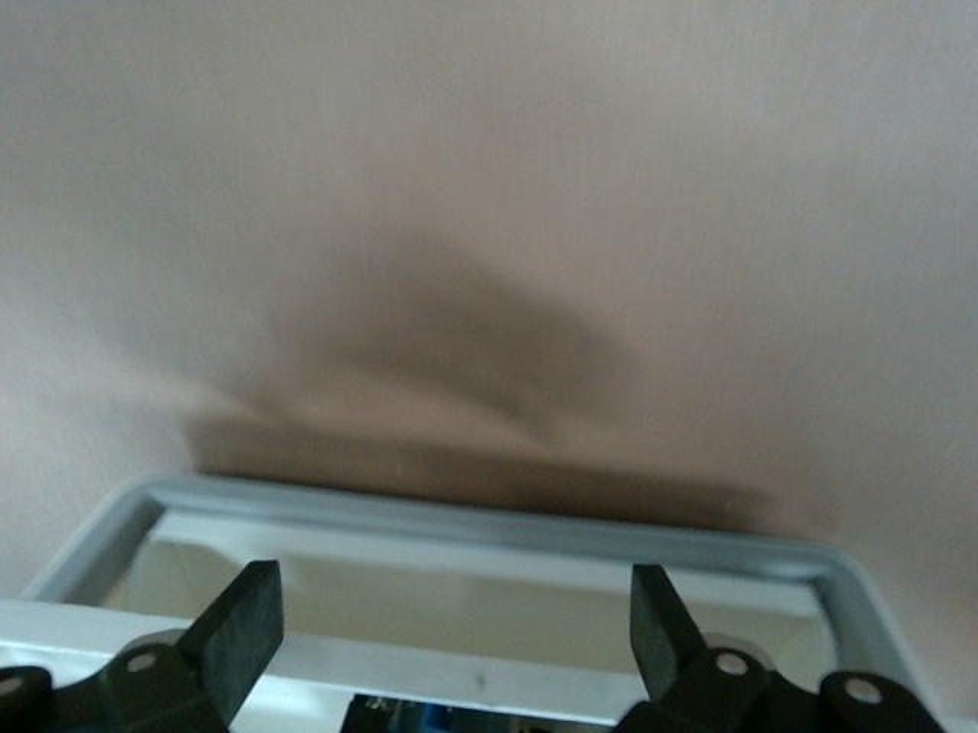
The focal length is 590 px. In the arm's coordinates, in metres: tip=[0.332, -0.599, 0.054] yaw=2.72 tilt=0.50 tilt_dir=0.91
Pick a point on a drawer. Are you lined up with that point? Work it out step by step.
Drawer: pixel (489, 527)
Where the gripper would land: (456, 596)
Error right in the picture ~ 0.003 m
Error up in the picture ~ -0.025 m (as if seen from straight overhead; perspective puts the point's pixel above the landing spot)
Picture right, in the arm's axes = (cos(yaw), sin(yaw)) = (cos(2.72), sin(2.72)) = (-0.912, 0.409)
Picture up, in the arm's axes = (-sin(yaw), cos(yaw)) = (-0.409, -0.912)
Move = error right * picture right + error up * picture up = 0.003 * (-0.912, 0.409) + (-0.025) * (-0.409, -0.912) = (0.007, 0.024) m
Goal = tip + move = (0.332, -0.599) + (0.007, 0.024) = (0.339, -0.575) m
Length of the move = sqrt(0.007**2 + 0.024**2) = 0.025 m
Lined up (within 0.02 m)? 0.025 >= 0.02, so no
